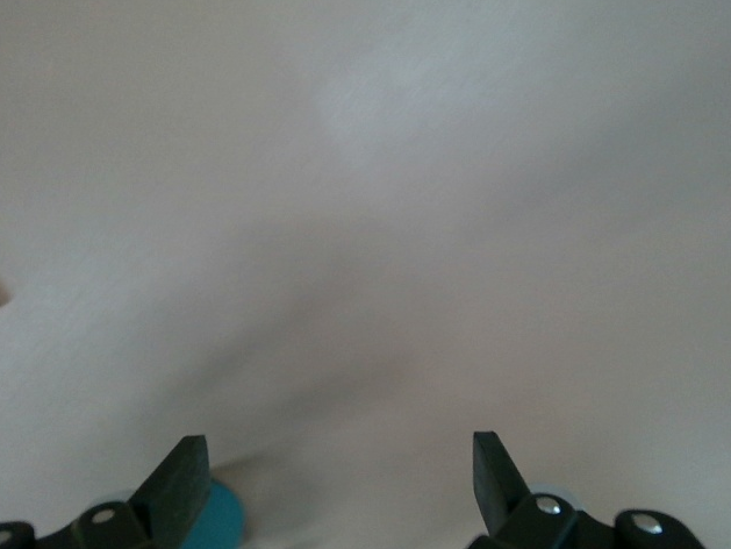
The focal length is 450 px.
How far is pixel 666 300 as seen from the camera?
1.130 feet

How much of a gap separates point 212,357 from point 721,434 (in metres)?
0.43

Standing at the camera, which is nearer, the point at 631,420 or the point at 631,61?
the point at 631,61

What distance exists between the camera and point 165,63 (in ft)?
0.96

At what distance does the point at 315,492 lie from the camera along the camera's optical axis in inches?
14.59

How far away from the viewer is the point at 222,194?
31.4 cm

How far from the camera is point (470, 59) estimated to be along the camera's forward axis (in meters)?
0.30

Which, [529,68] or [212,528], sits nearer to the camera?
[529,68]

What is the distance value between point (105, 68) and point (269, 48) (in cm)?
10.7

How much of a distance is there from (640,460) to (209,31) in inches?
18.43

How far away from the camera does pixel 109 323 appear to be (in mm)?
332

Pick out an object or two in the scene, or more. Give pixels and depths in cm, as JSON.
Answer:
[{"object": "cup", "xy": [223, 520], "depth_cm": 35.1}]

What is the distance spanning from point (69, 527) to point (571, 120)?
340 mm

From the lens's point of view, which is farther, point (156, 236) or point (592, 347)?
point (592, 347)

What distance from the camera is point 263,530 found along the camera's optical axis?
377 millimetres

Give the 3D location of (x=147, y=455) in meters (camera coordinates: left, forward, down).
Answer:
(0.174, 0.357, 0.144)

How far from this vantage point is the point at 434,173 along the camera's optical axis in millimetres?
316

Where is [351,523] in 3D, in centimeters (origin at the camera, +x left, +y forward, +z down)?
(1.2, 37.9, 21.2)
